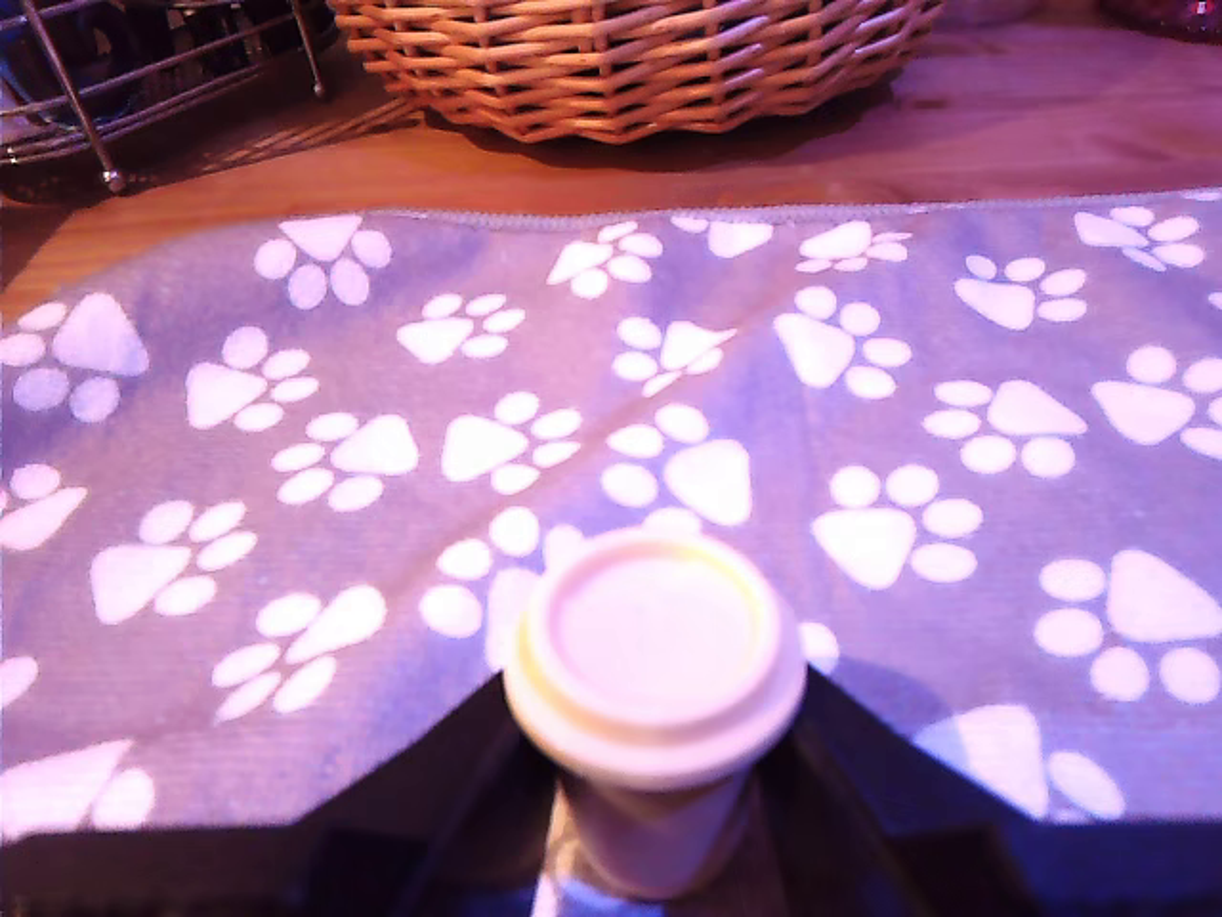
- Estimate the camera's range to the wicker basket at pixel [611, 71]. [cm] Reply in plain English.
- Maybe 26.5 centimetres.
